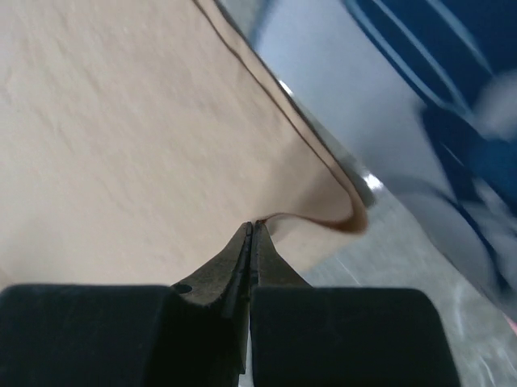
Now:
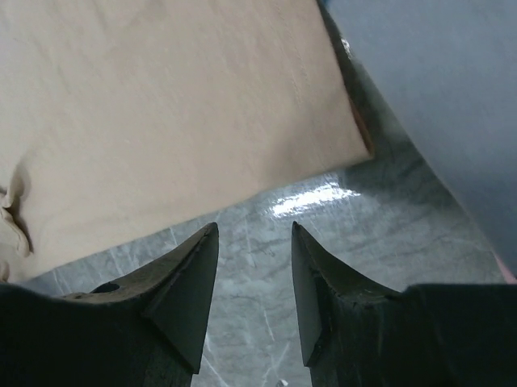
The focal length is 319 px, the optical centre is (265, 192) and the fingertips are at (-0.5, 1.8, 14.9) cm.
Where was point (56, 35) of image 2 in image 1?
[56, 102]
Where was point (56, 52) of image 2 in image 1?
[56, 116]
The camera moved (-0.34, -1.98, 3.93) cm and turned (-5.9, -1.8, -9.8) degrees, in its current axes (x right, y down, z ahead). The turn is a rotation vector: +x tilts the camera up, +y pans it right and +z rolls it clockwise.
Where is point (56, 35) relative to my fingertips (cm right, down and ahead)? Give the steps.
In image 1: (56, 102)
Lens distortion: small
Without the rotation = (56, 102) rotated by (5.9, 1.8, 9.8) degrees = (83, 33)
Disparity in x = 83 − 56 = 27 px
Pixels from centre = 83 − 265 = -182 px
Depth = (focal length × move right − pixels from centre × move ahead) ÷ disparity = (319 × (-0.34) − (-182) × 3.93) ÷ 27 = (-108.46 − (-715.26)) ÷ 27 = 606.8 ÷ 27 = 22.5 cm
Right of the camera ≈ -14.9 cm
Down from the camera ≈ -11.3 cm
From the fingertips = (right, down, depth) − fingertips = (-14.9, -11.3, 22.5) − (-0.5, 1.8, 14.9) = (-14.4, -13.1, 7.6) cm
Between the fingers? no
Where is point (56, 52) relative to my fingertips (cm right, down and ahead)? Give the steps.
In image 1: (56, 116)
Lens distortion: small
Without the rotation = (56, 116) rotated by (5.9, 1.8, 9.8) degrees = (82, 48)
Disparity in x = 82 − 56 = 26 px
Pixels from centre = 82 − 265 = -183 px
Depth = (focal length × move right − pixels from centre × move ahead) ÷ disparity = (319 × (-0.34) − (-183) × 3.93) ÷ 26 = (-108.46 − (-719.19)) ÷ 26 = 610.73 ÷ 26 = 23.5 cm
Right of the camera ≈ -15.6 cm
Down from the camera ≈ -10.5 cm
From the fingertips = (right, down, depth) − fingertips = (-15.6, -10.5, 23.5) − (-0.5, 1.8, 14.9) = (-15.1, -12.3, 8.6) cm
Between the fingers? no
